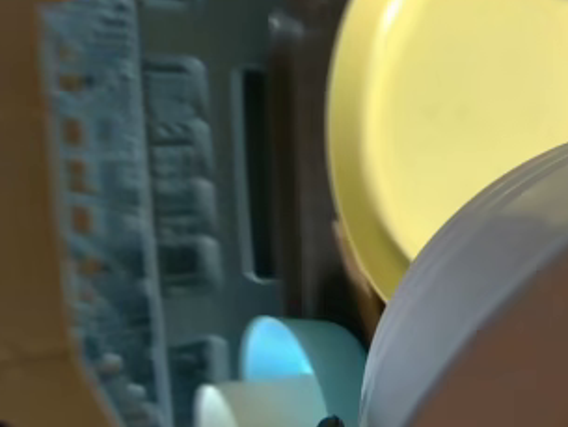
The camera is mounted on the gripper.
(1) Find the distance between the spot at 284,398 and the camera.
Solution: 34.0 cm.
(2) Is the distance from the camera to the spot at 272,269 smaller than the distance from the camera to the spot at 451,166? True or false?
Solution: False.
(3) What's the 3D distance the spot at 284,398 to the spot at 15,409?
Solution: 84.7 cm.
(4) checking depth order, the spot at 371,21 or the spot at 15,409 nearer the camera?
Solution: The spot at 371,21.
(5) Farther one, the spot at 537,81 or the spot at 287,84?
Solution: The spot at 287,84.
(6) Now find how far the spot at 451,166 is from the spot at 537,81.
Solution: 6.0 cm.
